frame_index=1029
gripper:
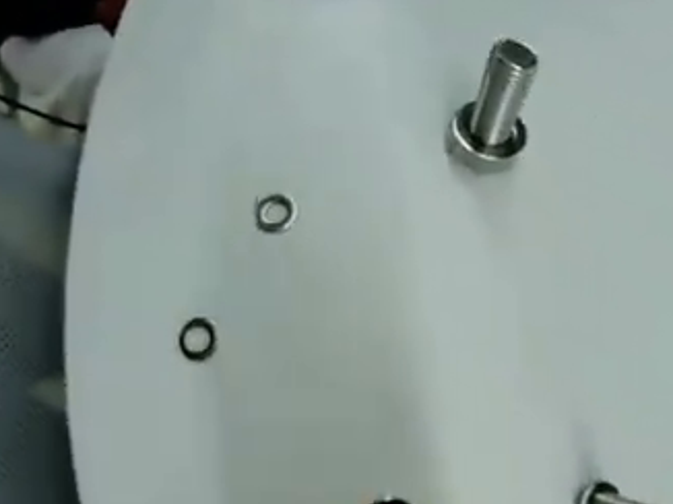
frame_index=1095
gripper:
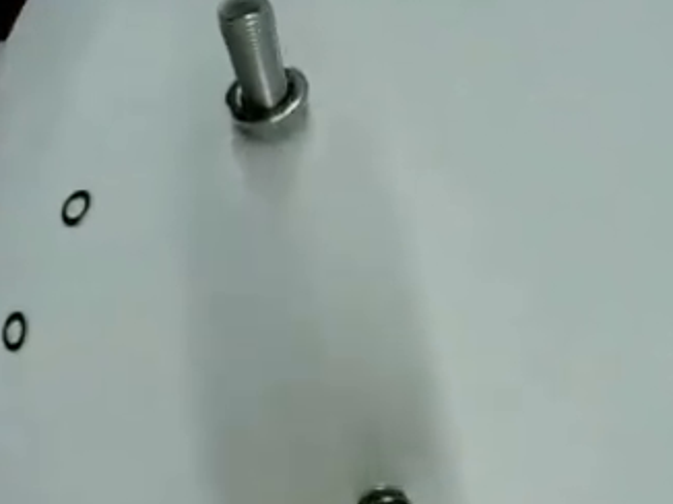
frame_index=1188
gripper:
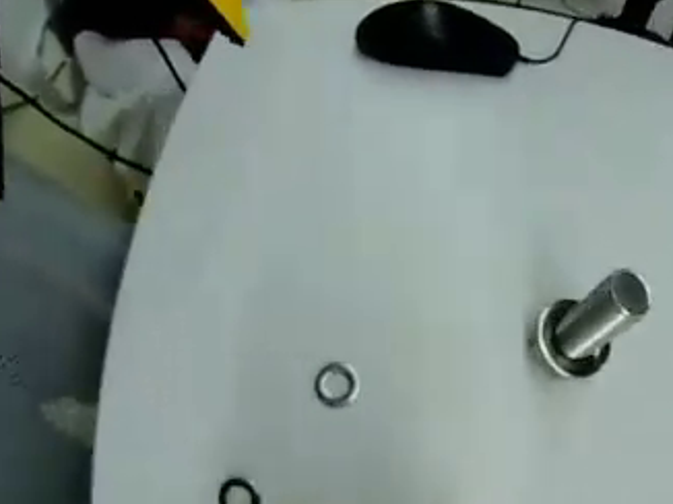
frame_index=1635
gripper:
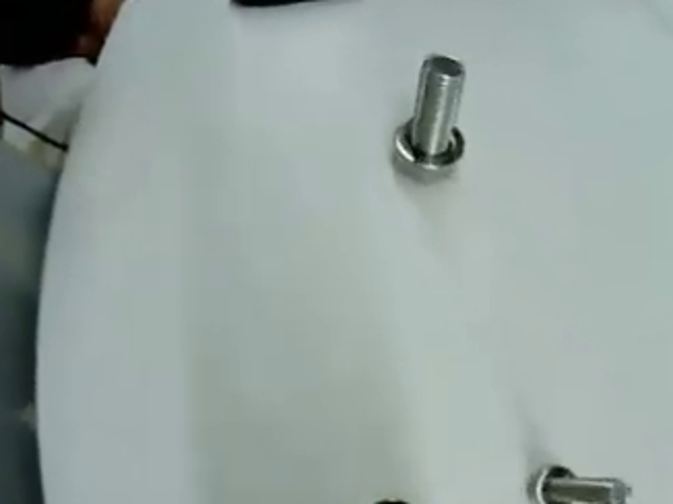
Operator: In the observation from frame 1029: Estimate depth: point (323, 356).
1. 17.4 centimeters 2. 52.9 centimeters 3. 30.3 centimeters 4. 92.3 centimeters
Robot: 1. 17.4 centimeters
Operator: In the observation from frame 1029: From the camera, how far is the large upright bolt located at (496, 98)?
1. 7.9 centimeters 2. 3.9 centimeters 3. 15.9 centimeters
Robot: 3. 15.9 centimeters
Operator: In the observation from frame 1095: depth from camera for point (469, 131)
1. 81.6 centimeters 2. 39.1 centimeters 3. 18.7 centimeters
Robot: 3. 18.7 centimeters
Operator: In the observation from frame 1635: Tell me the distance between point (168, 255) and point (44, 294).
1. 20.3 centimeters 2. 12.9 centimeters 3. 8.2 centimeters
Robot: 3. 8.2 centimeters
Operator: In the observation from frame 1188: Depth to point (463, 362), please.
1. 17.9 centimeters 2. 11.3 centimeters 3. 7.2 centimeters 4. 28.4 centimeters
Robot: 1. 17.9 centimeters
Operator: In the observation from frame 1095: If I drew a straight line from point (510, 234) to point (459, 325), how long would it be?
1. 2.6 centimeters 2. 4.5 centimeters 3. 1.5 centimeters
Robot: 2. 4.5 centimeters
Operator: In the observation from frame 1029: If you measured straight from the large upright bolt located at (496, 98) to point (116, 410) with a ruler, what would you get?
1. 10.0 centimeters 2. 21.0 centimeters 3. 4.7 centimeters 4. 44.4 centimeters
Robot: 2. 21.0 centimeters
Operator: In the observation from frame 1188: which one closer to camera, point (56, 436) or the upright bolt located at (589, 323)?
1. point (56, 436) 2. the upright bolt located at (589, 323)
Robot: 2. the upright bolt located at (589, 323)
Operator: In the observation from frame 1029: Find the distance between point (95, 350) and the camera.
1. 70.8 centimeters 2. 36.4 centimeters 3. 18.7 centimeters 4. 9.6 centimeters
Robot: 3. 18.7 centimeters
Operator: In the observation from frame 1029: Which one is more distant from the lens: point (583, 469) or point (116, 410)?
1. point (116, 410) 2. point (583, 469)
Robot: 1. point (116, 410)
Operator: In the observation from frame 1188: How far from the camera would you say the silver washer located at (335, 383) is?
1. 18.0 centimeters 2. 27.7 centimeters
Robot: 1. 18.0 centimeters
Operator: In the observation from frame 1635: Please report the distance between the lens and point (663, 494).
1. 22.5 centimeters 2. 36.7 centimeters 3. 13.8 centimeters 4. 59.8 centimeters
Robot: 3. 13.8 centimeters
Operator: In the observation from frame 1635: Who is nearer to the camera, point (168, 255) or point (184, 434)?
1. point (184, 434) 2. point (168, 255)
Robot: 1. point (184, 434)
